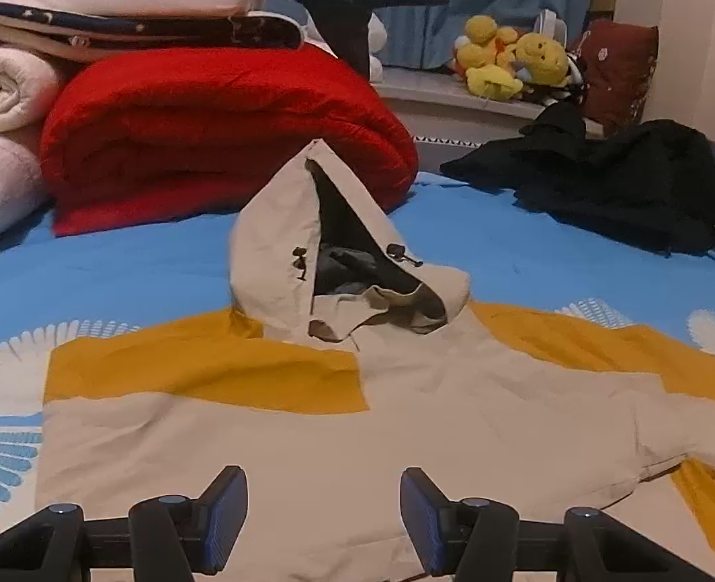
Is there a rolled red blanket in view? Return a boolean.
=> true
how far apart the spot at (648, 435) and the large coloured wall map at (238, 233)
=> I can't spot any large coloured wall map.
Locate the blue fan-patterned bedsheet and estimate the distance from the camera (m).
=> (126, 258), 0.616 m
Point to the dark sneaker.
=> I can't answer that: there isn't a dark sneaker in the photo.
